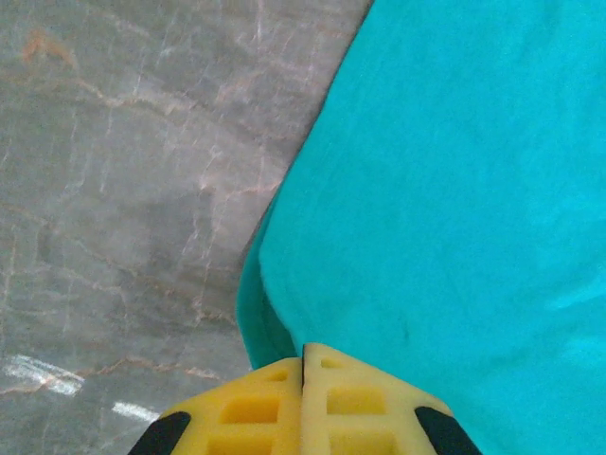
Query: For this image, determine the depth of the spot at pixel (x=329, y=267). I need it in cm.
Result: 18 cm
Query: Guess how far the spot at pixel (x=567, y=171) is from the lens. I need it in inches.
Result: 9 in
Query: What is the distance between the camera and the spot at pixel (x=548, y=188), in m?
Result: 0.22 m
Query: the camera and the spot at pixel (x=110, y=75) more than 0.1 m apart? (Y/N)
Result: Y
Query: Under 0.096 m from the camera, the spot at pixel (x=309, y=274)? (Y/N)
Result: N
